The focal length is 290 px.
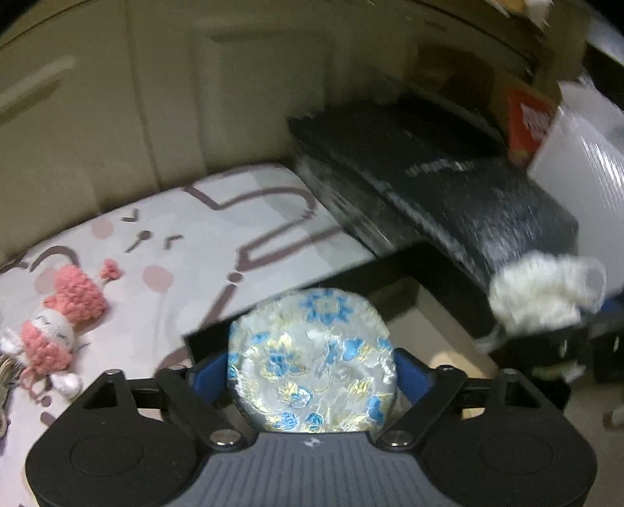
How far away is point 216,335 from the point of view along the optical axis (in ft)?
0.54

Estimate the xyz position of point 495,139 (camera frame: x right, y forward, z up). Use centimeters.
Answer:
(24.7, 29.6, 19.5)

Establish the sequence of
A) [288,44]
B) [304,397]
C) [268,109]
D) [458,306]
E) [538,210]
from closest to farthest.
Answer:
[304,397]
[458,306]
[538,210]
[288,44]
[268,109]

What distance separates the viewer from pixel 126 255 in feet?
0.92

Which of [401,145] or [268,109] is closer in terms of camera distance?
[401,145]

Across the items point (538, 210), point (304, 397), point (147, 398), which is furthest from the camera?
point (538, 210)

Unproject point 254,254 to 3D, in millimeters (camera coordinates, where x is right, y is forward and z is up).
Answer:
(-57, 291, 31)

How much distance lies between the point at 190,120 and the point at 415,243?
0.31 meters

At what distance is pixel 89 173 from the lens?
0.890 ft

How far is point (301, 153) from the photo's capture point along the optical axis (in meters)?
0.35

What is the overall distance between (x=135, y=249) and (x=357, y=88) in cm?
39.6

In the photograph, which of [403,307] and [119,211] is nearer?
[403,307]

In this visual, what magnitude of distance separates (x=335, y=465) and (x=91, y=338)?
0.26m

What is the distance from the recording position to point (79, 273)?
0.666ft

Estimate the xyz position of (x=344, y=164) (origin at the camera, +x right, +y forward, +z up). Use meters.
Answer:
(0.036, 0.288, 0.126)

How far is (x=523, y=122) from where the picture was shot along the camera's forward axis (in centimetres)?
31.6

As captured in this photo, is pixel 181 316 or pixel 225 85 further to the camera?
pixel 225 85

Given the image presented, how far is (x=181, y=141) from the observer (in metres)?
0.32

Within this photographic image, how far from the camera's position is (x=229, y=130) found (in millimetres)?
343

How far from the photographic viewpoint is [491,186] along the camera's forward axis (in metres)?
0.26

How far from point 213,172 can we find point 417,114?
0.32 m

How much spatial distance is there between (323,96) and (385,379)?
1.340 feet

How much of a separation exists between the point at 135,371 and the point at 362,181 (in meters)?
0.27
